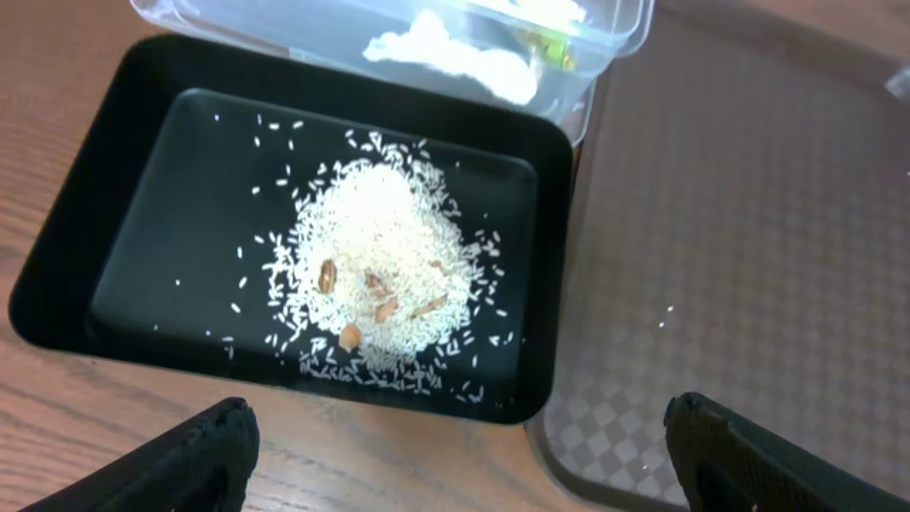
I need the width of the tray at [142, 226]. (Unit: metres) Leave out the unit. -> 0.190
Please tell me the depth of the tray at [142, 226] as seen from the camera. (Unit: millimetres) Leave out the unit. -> 276
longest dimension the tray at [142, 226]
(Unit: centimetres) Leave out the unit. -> 27.3
